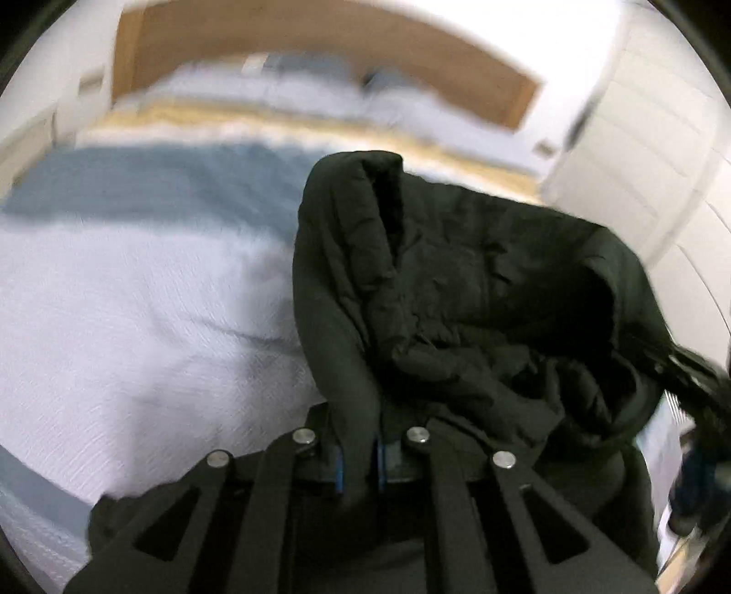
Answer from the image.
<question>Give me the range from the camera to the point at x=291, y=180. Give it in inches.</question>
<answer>15.5 inches</answer>
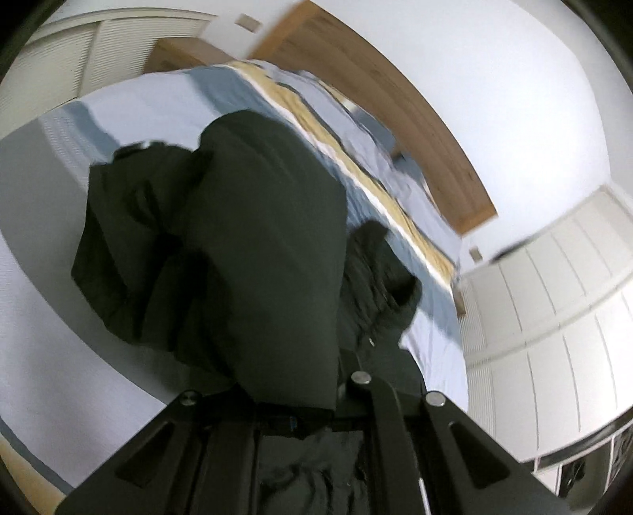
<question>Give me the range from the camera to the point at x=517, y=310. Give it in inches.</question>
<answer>51.3 inches</answer>
